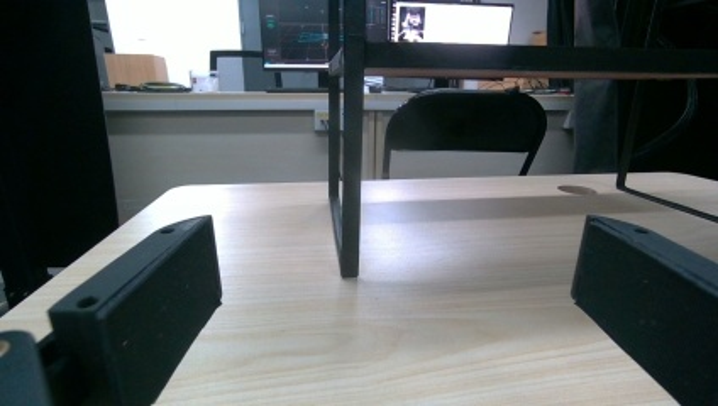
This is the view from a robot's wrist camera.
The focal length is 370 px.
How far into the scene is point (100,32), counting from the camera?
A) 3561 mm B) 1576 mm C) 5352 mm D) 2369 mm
A)

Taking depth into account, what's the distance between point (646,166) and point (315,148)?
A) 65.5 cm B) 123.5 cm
B)

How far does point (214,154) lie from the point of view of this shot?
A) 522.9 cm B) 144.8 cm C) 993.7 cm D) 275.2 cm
B)

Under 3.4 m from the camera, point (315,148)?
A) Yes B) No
A)

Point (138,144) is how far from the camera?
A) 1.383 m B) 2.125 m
A)

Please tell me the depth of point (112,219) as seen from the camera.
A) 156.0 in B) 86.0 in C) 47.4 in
C)

